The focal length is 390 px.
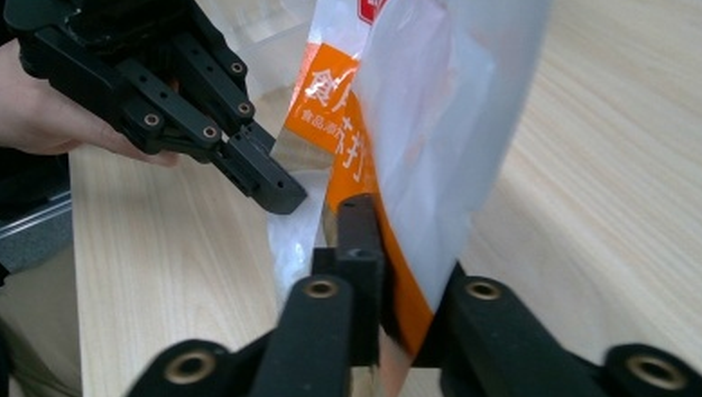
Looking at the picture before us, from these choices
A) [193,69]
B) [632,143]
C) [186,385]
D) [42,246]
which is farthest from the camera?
[42,246]

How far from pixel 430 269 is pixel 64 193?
1403 mm

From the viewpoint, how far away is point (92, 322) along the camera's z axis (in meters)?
0.223

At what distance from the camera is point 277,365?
0.052 metres

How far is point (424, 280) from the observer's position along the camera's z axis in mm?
75

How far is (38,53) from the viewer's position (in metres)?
0.149

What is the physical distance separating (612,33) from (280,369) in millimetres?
378

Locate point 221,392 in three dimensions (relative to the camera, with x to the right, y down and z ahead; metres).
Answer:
(-0.017, 0.025, 0.051)

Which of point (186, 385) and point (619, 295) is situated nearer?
point (186, 385)

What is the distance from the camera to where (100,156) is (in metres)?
0.308

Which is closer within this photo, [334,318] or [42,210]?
[334,318]

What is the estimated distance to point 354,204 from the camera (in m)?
0.104

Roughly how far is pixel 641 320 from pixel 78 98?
0.273 meters

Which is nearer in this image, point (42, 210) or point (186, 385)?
point (186, 385)

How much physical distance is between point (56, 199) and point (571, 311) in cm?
137.9

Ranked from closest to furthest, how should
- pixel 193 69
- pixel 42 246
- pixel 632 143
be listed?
pixel 193 69 < pixel 632 143 < pixel 42 246

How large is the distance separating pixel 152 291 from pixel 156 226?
0.049m

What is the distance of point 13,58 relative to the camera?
18.4cm

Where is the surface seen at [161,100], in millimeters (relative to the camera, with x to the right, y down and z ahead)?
(-80, -42, 163)

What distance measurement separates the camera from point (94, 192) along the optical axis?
28.5cm

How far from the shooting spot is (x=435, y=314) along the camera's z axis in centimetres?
7.5

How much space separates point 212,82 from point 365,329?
0.146m

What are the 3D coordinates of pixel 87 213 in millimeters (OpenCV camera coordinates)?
(-189, 11, 273)
